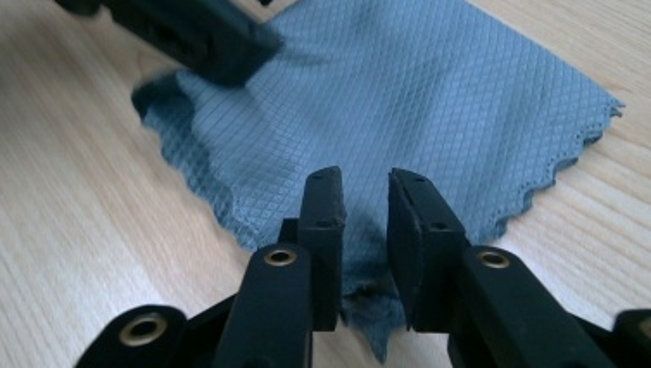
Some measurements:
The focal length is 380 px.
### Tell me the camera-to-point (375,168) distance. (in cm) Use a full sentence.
Point (375,168) has a depth from the camera of 11.9 centimeters.

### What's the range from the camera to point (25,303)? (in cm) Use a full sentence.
Point (25,303) sits 11.5 centimeters from the camera.

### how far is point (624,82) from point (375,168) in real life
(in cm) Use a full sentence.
Going straight from point (375,168) to point (624,82) covers 11.3 centimeters.

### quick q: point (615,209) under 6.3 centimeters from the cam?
nope

